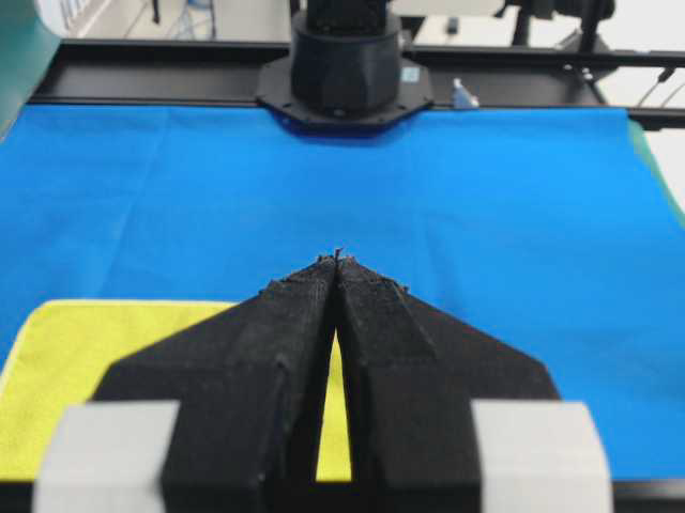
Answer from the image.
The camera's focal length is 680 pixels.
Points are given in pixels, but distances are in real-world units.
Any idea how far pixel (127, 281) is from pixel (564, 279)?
around 0.300m

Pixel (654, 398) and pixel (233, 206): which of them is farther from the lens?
pixel (233, 206)

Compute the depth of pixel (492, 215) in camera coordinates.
around 0.522m

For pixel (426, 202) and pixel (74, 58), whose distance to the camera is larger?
pixel (74, 58)

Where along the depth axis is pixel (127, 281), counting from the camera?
around 0.465m

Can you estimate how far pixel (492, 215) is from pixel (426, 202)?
around 0.052m

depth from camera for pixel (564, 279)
around 0.471m

